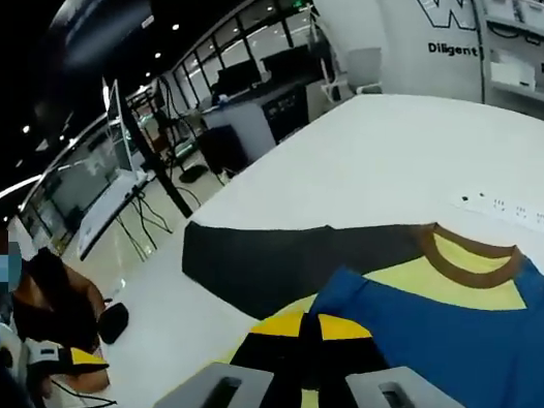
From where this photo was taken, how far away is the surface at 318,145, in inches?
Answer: 20.4 inches
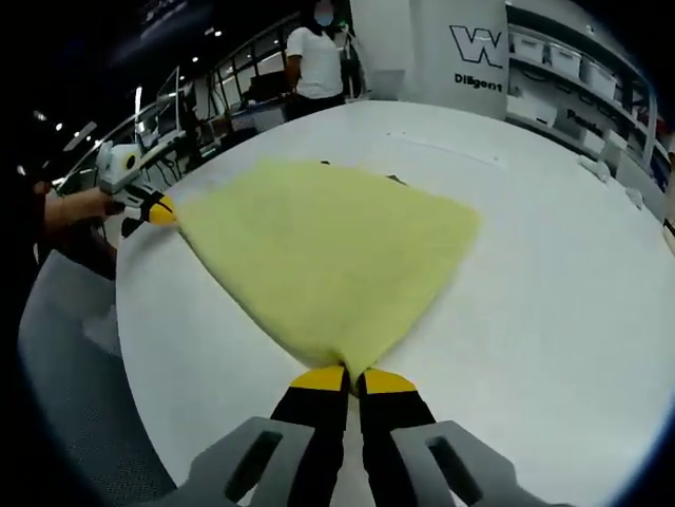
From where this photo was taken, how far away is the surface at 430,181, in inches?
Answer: 10.5 inches
